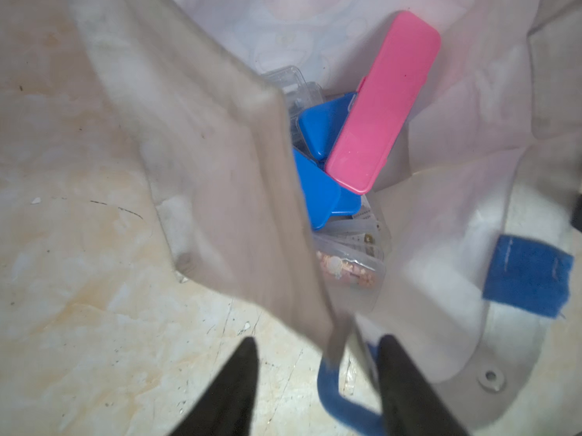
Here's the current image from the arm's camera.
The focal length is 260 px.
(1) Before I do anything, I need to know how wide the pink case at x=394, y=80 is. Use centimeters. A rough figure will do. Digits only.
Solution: 5
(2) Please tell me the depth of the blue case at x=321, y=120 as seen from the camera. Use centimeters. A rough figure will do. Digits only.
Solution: 26
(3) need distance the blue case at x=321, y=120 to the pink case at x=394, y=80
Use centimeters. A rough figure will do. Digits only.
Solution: 7
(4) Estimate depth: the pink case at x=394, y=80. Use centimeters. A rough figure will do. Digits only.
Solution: 24
